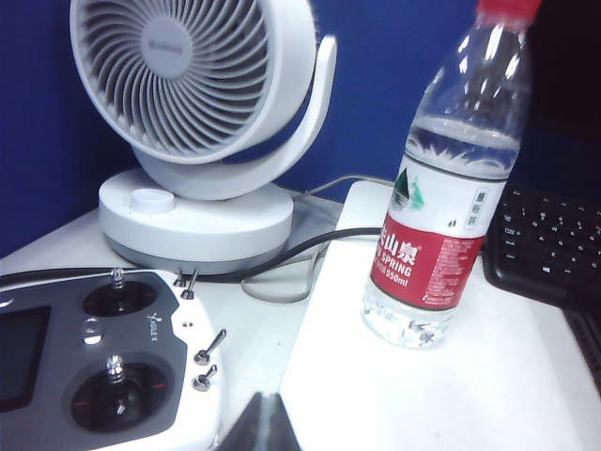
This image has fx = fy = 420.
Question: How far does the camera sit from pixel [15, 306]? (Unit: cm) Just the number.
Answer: 28

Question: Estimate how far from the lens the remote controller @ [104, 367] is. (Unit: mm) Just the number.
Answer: 235

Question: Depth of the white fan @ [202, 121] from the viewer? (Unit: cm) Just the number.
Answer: 37

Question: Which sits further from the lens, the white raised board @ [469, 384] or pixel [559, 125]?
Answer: pixel [559, 125]

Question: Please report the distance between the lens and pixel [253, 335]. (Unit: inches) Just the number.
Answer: 14

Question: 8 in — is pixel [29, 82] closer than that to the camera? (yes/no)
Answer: no

